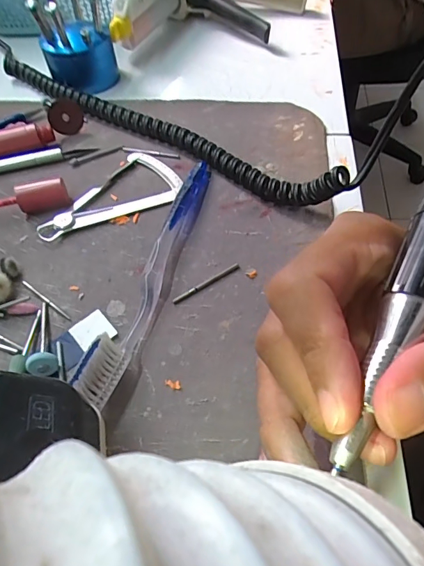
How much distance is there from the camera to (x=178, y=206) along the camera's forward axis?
27.1 centimetres

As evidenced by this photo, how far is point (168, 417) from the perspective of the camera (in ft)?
0.655

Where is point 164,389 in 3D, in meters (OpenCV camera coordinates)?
(-0.023, 0.052, 0.208)

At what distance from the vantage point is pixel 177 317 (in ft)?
0.768

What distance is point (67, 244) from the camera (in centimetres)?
27.5

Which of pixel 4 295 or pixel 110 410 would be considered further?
pixel 4 295

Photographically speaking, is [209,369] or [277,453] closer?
[277,453]

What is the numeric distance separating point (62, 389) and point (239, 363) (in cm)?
8.9

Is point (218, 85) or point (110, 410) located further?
point (218, 85)

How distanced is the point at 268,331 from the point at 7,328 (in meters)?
0.159

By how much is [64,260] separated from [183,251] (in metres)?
0.072

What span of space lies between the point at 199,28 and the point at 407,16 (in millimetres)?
827

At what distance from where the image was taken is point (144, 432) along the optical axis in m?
0.196

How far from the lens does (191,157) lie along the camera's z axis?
31.8 cm

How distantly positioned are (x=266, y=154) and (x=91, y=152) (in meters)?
0.130

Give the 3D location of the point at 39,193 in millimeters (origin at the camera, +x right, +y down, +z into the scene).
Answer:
(-108, -56, 282)

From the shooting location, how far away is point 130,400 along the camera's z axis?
206 millimetres

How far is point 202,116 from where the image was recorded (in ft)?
1.168

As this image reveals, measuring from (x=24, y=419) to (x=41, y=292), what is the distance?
12.3 centimetres

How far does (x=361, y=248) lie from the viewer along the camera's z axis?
0.141m

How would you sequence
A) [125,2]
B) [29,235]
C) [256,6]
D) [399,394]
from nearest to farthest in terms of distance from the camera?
[399,394]
[29,235]
[125,2]
[256,6]

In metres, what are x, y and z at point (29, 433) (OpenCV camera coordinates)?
(-0.058, 0.048, 0.138)

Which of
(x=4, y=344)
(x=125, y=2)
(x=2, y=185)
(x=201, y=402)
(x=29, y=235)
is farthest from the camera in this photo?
(x=125, y=2)
